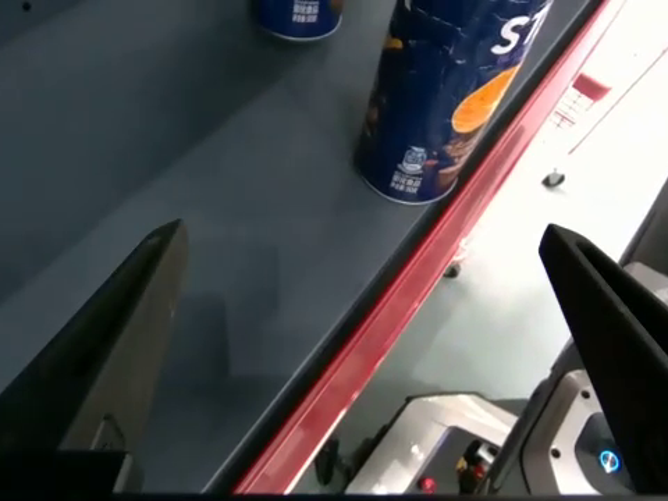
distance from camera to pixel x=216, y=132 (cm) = 28.9
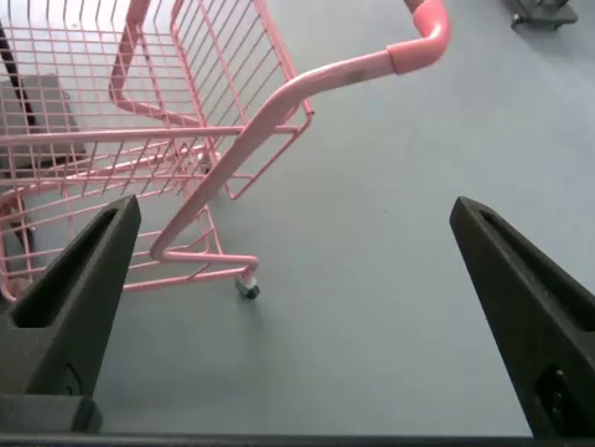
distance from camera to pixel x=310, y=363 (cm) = 111.1
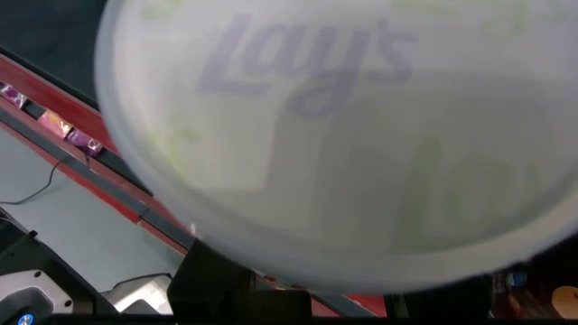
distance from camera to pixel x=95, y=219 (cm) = 116.5
